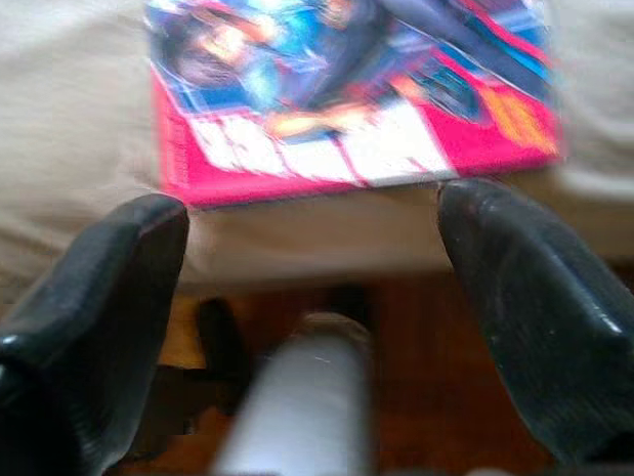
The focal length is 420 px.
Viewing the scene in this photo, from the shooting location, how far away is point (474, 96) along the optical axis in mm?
202

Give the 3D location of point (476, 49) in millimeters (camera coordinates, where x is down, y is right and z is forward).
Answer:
(-93, 78, 201)

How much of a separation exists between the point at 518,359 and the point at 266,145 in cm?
17.6

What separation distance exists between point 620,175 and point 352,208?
136 millimetres

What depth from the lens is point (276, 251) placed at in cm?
24.8

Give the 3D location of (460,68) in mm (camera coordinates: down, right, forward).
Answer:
(-84, 71, 202)

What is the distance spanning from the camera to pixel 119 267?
0.064 metres

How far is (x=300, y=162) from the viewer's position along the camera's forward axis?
0.216 m

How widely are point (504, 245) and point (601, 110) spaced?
7.15 inches

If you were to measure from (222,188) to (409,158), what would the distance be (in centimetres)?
10.0

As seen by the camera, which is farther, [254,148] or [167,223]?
[254,148]

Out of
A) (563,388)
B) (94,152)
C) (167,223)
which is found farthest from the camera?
(94,152)

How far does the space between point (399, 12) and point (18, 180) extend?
24.8 cm

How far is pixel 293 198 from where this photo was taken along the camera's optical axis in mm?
229

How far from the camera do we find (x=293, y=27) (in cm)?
21.5

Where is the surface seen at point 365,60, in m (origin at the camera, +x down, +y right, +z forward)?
(-0.091, 0.024, 0.209)

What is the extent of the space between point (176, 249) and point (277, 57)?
0.523ft

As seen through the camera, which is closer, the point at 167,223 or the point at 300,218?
the point at 167,223

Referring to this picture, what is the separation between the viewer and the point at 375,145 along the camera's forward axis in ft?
0.689

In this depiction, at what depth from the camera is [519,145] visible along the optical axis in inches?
7.86

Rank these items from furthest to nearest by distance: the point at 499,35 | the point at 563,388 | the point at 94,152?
the point at 94,152 → the point at 499,35 → the point at 563,388

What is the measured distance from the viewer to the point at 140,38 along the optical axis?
9.26 inches

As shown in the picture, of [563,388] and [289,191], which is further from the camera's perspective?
[289,191]
